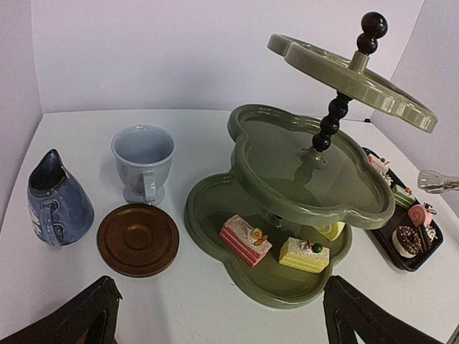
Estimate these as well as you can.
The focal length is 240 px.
the brown round saucer near 138,236 left/right of gripper:
Left
closer object to fingertips the pale grey-blue cup near 142,148 vs the dark-blue cup near 59,204:
The dark-blue cup
the brown round saucer near 138,236 distance from viewpoint:
30.1 cm
forward gripper travel left to the pink layered slice near 234,229:
18.4 cm
the pink layered slice near 234,229 horizontal side vs hand:
Right
